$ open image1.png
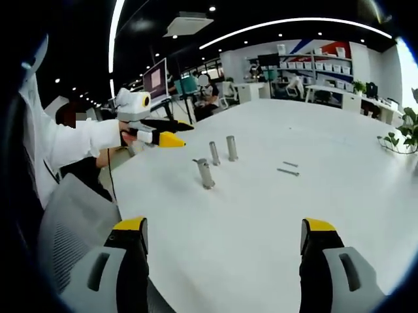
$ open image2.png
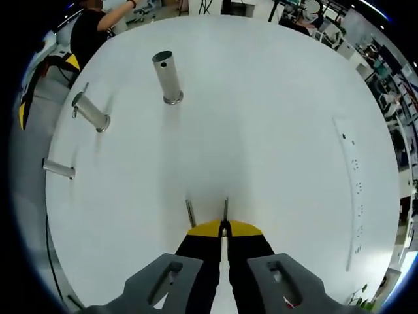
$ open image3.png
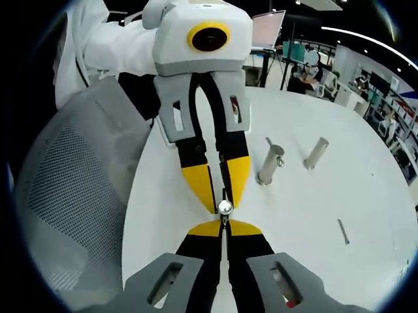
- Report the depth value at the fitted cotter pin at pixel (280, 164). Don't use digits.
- Six inches.
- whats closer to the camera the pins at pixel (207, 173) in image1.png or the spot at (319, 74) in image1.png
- The pins at pixel (207, 173) in image1.png.
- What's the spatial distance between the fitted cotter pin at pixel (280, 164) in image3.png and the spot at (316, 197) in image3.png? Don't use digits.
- Four inches.
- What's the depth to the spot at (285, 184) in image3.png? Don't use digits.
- Eight inches.
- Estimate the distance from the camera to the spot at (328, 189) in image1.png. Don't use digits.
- Eight inches.
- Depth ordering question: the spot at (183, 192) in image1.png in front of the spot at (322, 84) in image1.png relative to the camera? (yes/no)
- Yes.
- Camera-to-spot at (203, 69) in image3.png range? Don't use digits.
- Four inches.
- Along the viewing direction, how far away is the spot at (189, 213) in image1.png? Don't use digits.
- Nine inches.
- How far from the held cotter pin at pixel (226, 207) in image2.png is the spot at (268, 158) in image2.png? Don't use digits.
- Three inches.
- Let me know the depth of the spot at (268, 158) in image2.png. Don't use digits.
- Six inches.
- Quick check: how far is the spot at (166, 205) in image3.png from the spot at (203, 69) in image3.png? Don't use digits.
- Seven inches.
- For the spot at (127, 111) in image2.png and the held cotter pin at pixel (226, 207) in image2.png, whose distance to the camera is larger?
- The spot at (127, 111) in image2.png.
